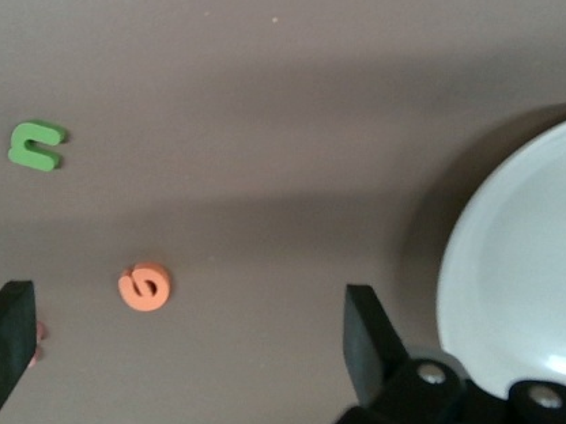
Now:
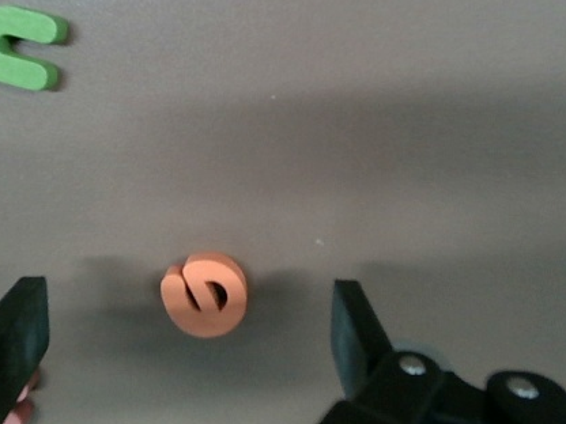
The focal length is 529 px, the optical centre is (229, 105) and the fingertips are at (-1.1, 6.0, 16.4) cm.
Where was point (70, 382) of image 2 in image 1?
[63, 335]
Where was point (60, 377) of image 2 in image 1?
[57, 332]
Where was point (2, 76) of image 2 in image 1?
[26, 163]
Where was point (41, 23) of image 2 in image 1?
[50, 134]
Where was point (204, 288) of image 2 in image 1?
[144, 284]
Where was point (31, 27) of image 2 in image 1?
[45, 136]
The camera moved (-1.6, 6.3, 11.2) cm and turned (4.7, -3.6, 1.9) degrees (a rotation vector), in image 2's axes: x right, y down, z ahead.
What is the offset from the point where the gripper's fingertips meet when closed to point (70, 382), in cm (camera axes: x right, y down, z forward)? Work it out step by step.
Match in image 1: (63, 335)
Lens distortion: small
Corrected for the turn = (63, 335) rotated by (-4.7, 3.6, -1.9) degrees = (102, 389)
Disparity in x = 102 - 70 = 32 px
Pixels from centre = 102 - 229 = -127 px
Depth = (focal length * move right - pixels from centre * move ahead) / disparity = (529 * (-1.6) - (-127) * 11.2) / 32 = (-846.4 - (-1422.4)) / 32 = 576 / 32 = 18.0 cm
Right of the camera: about -5.5 cm
Down from the camera: about 9.6 cm
Offset = (right, down, depth) - fingertips = (-5.5, 9.6, 18.0) - (-1.1, 6.0, 16.4) = (-4.4, 3.6, 1.6) cm
If I closed now, would that point be between the fingertips? no
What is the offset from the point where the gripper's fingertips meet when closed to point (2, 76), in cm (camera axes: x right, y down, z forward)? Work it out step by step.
Match in image 1: (26, 163)
Lens distortion: small
Corrected for the turn = (26, 163) rotated by (-4.7, 3.6, -1.9) degrees = (64, 212)
Disparity in y = 212 - 76 = 136 px
Pixels from centre = 212 - 105 = 107 px
Depth = (focal length * move down - pixels from centre * move ahead) / disparity = (529 * 6.3 - 107 * 11.2) / 136 = (3332.7 - 1198.4) / 136 = 2134.3 / 136 = 15.7 cm
Right of the camera = (x - centre x) * depth / focal length = (2 - 229) * 15.7 / 529 = -6.7 cm
Down from the camera = (y - centre y) * depth / focal length = (76 - 105) * 15.7 / 529 = -0.9 cm
Offset = (right, down, depth) - fingertips = (-6.7, -0.9, 15.7) - (-1.1, 6.0, 16.4) = (-5.6, -6.9, -0.7) cm
If I closed now, would that point be between the fingertips? no
